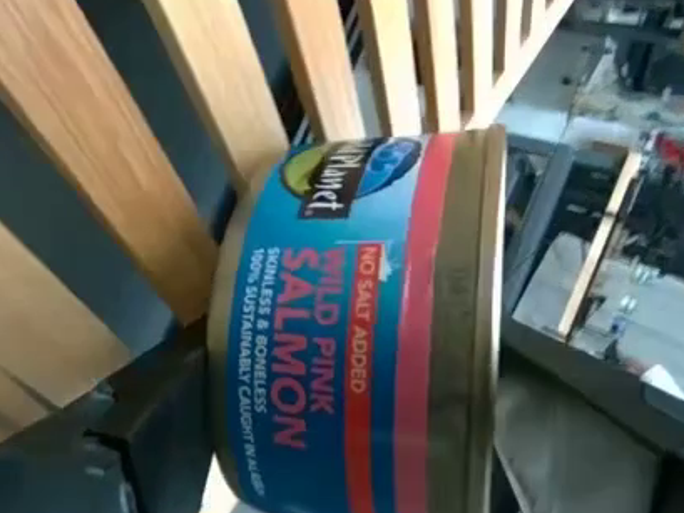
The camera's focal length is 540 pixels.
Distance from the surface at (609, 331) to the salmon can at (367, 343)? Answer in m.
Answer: 2.99
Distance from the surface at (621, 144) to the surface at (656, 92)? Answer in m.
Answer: 0.35
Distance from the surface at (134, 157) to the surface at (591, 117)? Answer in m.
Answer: 4.10
